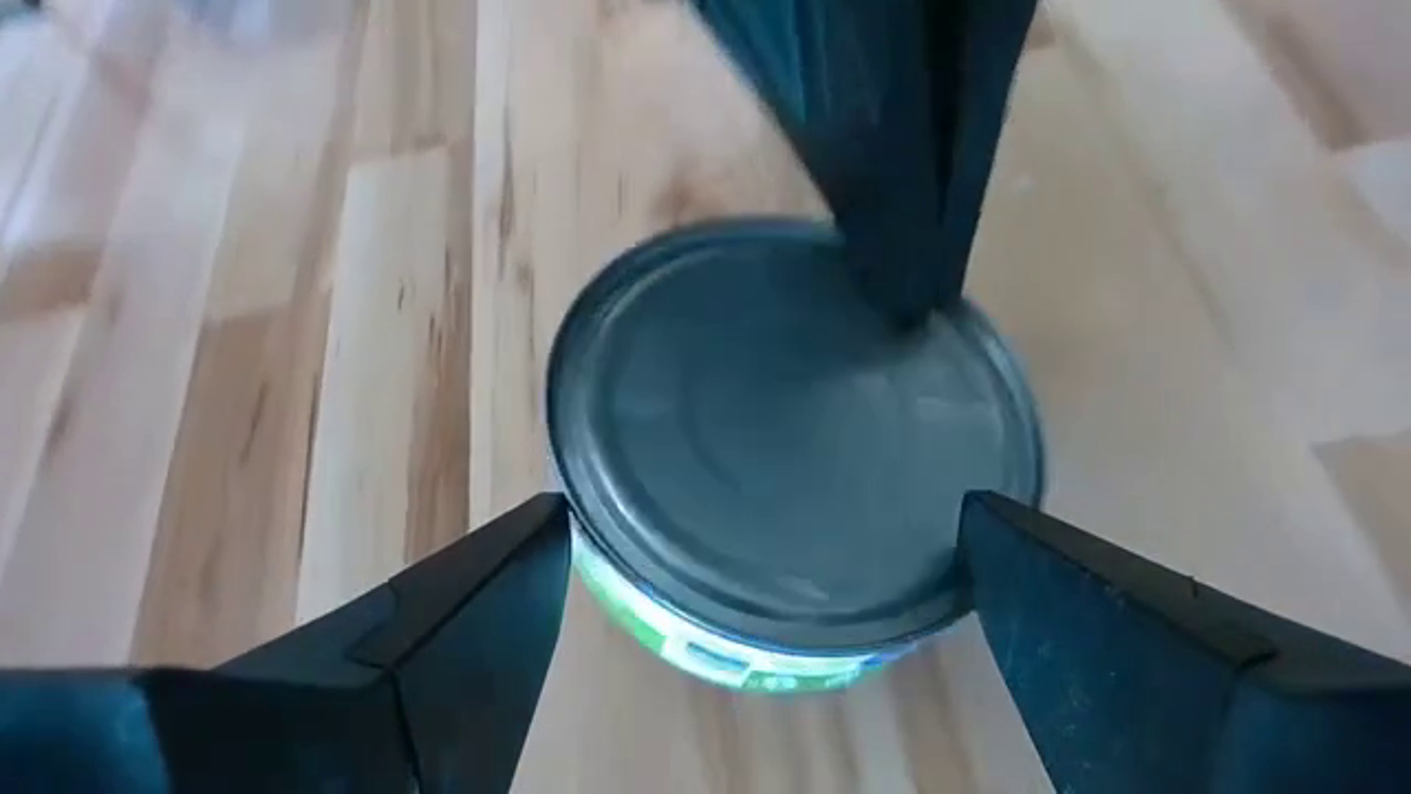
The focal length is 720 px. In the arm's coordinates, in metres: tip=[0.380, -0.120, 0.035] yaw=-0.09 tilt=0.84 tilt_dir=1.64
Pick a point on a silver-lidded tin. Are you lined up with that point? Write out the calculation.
Silver-lidded tin: pixel (777, 433)
Spot straight below the gripper: (777, 532)
Offset right in the picture ≈ 0.000 m
Offset up in the picture ≈ 0.017 m
Picture right, in the arm's axes = (cos(yaw), sin(yaw)) = (cos(-0.09), sin(-0.09)) = (0.996, -0.090)
Picture up, in the arm's axes = (-sin(yaw), cos(yaw)) = (0.090, 0.996)
Move = offset right * picture right + offset up * picture up = 0.000 * (0.996, -0.090) + 0.017 * (0.090, 0.996) = (0.002, 0.017) m
New position = tip + move = (0.380, -0.120) + (0.002, 0.017) = (0.382, -0.103) m
Distance to move = sqrt(0.002^2 + 0.017^2) = 0.017 m
Lined up (within 0.02 m)? 0.017 < 0.02, so yes
